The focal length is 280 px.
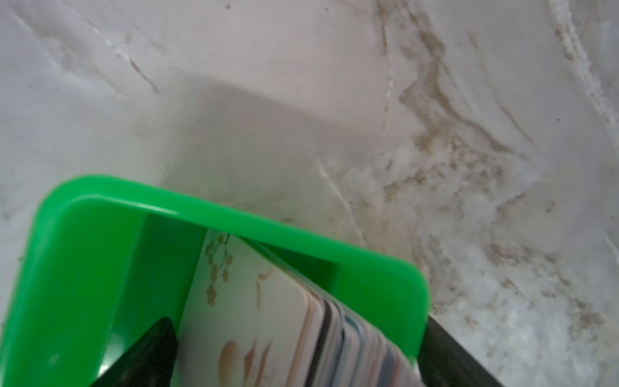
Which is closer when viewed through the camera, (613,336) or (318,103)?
(318,103)

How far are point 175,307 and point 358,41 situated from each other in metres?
0.118

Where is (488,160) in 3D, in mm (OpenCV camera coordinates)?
(82, -15, 130)

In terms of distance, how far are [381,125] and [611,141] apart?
13.0 cm

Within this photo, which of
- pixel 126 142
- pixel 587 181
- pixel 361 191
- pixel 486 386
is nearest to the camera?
pixel 486 386

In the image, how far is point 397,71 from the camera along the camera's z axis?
0.114 metres

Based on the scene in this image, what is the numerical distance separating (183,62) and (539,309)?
19.3 cm

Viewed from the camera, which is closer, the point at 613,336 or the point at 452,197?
the point at 452,197

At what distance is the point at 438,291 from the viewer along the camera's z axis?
130mm

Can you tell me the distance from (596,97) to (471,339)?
0.128 meters

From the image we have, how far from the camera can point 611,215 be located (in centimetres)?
15.4

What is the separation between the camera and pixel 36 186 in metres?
0.086

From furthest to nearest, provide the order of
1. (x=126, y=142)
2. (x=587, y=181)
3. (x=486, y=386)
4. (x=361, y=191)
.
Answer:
1. (x=587, y=181)
2. (x=361, y=191)
3. (x=126, y=142)
4. (x=486, y=386)

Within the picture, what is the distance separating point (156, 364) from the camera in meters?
0.082

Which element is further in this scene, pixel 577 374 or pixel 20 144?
pixel 577 374

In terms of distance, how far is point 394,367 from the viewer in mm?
62

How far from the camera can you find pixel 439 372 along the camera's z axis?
8.5cm

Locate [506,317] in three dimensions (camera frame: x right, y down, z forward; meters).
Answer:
(0.094, 0.055, 0.142)

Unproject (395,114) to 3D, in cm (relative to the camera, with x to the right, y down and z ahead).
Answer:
(3.5, -3.1, 11.6)

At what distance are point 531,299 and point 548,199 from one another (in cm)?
4.7

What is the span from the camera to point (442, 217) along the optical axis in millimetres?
127

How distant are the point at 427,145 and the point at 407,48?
0.127 ft

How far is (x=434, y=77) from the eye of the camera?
0.119 meters
